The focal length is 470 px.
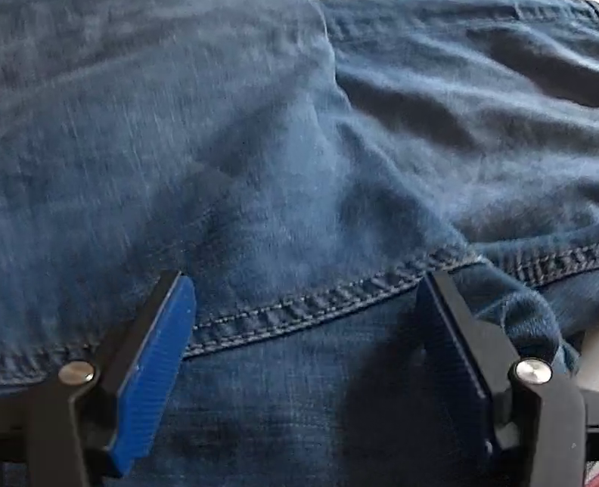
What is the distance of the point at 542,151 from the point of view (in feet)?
0.621

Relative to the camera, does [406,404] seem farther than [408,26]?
No

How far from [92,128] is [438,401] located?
0.476 ft

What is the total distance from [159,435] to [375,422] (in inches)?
2.07

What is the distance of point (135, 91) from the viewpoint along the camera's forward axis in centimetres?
16.6

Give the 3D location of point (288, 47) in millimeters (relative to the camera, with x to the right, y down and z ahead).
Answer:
(-5, -85, 189)

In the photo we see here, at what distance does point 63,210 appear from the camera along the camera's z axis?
141 mm

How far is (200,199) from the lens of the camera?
0.487ft

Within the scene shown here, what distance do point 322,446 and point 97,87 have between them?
15.1 cm

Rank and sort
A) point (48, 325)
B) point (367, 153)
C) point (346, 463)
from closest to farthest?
1. point (346, 463)
2. point (48, 325)
3. point (367, 153)

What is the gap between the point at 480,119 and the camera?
0.198 metres

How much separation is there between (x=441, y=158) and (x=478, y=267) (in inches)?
2.86

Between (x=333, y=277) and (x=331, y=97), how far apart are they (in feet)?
0.286

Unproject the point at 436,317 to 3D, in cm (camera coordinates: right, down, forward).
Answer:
(3.0, 1.7, 10.0)

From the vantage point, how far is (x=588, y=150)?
0.613 ft

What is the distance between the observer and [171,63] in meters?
0.173

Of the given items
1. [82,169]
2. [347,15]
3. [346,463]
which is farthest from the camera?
[347,15]

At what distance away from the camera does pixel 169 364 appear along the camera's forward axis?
0.316 feet

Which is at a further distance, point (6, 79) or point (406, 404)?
point (6, 79)

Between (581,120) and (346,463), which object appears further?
(581,120)

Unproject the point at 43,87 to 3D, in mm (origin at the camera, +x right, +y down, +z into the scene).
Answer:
(-107, -60, 164)

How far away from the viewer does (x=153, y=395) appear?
0.280 feet

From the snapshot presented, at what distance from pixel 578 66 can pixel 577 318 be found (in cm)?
16.8
